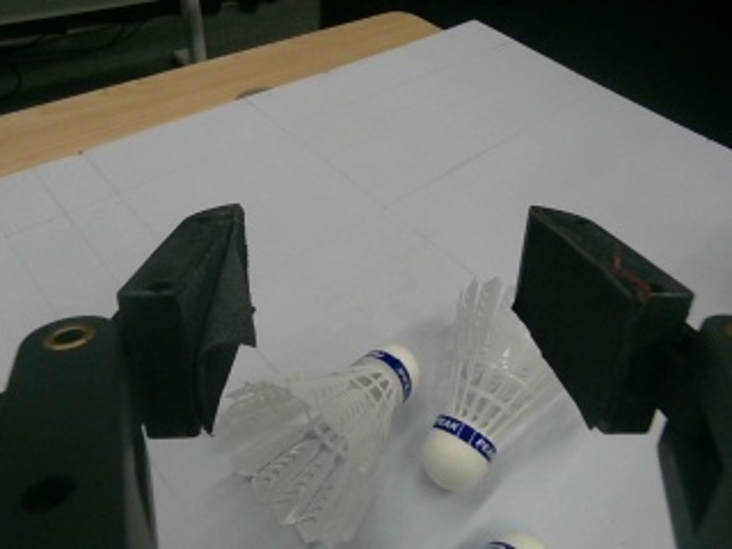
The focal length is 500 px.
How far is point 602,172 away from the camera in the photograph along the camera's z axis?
35.7 cm

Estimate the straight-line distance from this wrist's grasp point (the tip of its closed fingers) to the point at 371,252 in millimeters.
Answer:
170

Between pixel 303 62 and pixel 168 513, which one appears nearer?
pixel 168 513

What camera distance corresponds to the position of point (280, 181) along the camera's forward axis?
1.016 ft

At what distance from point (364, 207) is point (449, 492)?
170mm

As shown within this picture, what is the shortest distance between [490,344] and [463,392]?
0.071 feet

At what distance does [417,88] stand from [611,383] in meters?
0.367

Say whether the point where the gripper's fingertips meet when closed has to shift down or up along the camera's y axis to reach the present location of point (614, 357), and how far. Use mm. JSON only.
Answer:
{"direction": "down", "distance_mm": 18}

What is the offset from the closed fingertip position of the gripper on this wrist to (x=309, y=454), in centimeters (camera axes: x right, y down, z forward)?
(-2.6, 7.7, 9.2)

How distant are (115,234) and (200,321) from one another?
8.39 inches

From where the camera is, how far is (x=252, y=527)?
0.179 metres

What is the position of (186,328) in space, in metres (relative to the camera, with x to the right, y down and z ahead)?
(-0.028, 0.008, 0.077)

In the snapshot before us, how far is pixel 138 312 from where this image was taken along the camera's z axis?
2.89 inches

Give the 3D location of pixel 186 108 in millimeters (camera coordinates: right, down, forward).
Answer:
(-139, -128, 380)

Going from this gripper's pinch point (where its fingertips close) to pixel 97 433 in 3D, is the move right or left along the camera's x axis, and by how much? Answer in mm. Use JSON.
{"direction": "left", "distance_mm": 34}

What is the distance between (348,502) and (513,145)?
28.0cm

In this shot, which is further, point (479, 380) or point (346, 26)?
point (346, 26)

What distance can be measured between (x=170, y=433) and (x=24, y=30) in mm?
1930

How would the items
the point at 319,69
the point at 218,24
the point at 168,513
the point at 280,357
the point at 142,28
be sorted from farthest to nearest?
the point at 218,24, the point at 142,28, the point at 319,69, the point at 280,357, the point at 168,513

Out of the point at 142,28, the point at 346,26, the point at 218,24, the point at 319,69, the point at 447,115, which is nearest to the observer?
the point at 447,115

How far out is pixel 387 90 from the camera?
400 millimetres

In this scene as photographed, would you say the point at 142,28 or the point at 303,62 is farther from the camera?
the point at 142,28

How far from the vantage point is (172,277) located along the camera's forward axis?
0.078 meters

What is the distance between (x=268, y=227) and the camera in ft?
0.925

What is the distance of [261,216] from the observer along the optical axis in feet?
0.941

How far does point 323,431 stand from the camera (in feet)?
0.675

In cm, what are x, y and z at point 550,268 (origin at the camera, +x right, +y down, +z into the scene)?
(3.7, -0.1, 10.1)
